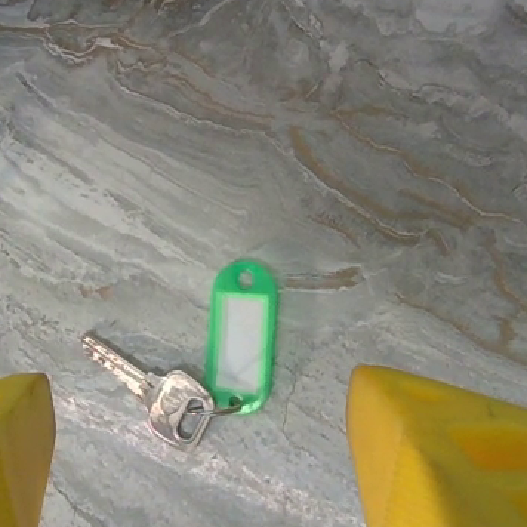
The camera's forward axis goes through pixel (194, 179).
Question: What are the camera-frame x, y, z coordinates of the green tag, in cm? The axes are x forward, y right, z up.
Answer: (18.7, 1.6, -4.3)

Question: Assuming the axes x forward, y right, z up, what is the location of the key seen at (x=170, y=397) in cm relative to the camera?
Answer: (19.2, -0.8, -7.3)

